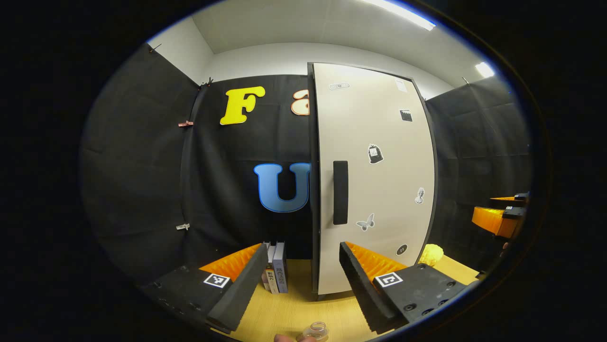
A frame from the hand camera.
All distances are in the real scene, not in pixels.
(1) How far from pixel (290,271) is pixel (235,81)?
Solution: about 1410 mm
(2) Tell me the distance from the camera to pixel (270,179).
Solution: about 803 mm
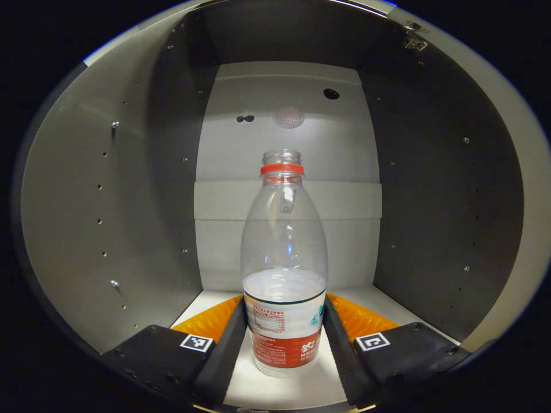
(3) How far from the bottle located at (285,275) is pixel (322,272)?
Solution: about 26 mm
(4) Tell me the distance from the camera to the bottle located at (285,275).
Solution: about 103 mm
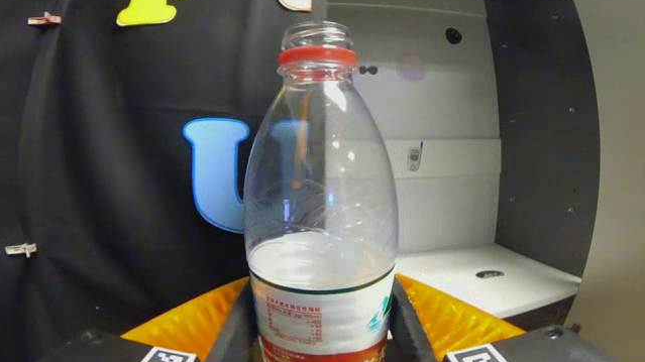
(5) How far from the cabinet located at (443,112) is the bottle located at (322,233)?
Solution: about 512 mm
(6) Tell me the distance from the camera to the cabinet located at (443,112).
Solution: about 542 mm
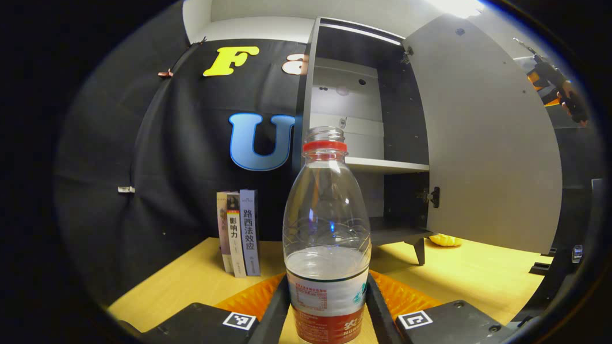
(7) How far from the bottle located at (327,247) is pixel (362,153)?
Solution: about 637 mm
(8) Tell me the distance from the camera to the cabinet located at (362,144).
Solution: about 686 mm
